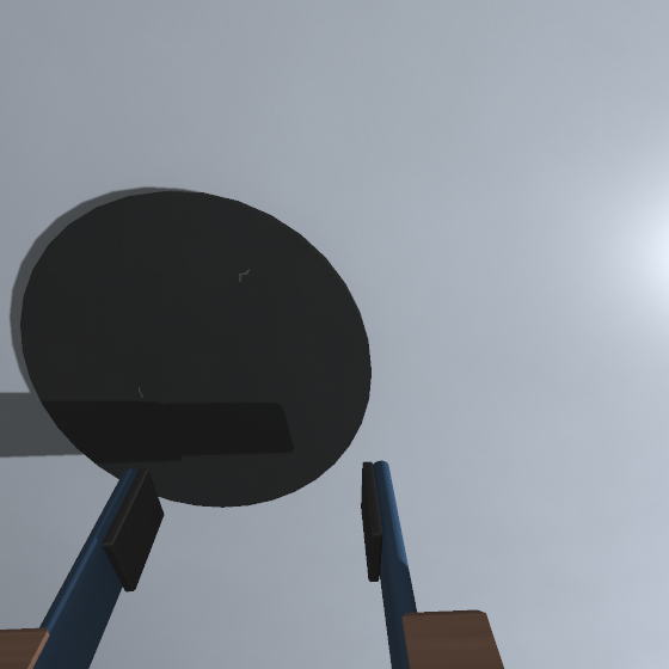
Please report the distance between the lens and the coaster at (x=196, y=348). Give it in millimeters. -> I'd estimate 111 millimeters.
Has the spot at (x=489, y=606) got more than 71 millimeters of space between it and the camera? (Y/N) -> Y
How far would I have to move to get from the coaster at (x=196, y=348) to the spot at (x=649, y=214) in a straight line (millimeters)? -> 123 millimeters
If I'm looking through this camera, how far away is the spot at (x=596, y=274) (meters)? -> Its depth is about 0.104 meters.
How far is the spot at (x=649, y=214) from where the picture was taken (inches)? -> That's 3.9 inches.
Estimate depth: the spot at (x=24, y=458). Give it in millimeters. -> Looks like 134 millimeters.
